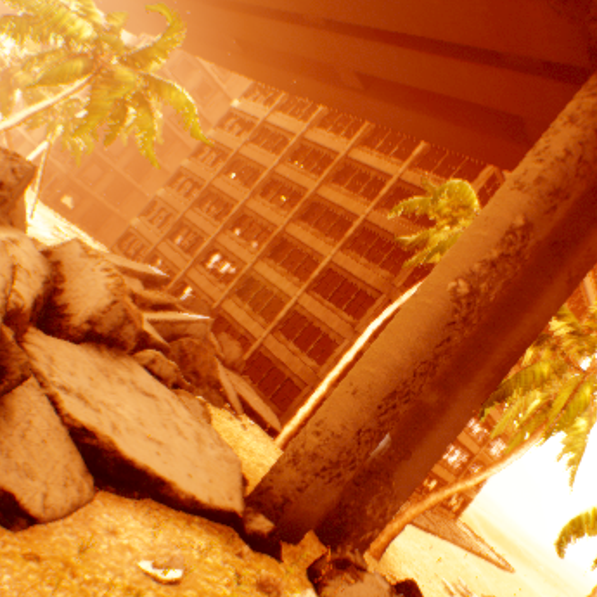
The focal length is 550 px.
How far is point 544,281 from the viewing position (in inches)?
556

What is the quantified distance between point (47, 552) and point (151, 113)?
23.8m

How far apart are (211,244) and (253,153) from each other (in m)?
7.63

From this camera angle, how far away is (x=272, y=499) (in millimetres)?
11961

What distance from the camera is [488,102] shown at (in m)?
20.8

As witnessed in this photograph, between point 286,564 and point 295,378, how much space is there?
17910mm

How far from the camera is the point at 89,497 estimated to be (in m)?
8.40

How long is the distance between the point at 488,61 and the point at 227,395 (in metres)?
14.7

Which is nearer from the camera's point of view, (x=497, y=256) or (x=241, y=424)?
(x=497, y=256)

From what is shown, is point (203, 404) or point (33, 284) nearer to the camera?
point (33, 284)

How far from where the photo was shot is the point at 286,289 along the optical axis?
107ft

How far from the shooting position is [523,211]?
1220cm

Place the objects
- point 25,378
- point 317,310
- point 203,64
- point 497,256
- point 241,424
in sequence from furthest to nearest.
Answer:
point 203,64, point 317,310, point 241,424, point 497,256, point 25,378

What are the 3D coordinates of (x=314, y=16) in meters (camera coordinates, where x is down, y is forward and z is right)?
(-11.98, 26.21, 0.99)

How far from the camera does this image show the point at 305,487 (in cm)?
1187

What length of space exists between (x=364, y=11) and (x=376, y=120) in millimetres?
7669

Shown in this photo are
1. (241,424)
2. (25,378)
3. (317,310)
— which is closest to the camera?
(25,378)

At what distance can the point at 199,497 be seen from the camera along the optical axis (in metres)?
9.98

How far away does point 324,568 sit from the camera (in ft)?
36.1

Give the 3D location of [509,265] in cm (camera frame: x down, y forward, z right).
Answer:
(-75, 1255, 498)

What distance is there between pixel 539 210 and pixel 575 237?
9.05 ft

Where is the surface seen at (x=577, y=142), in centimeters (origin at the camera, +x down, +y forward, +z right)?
(-352, 1230, 638)

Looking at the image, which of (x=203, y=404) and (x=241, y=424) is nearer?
(x=203, y=404)
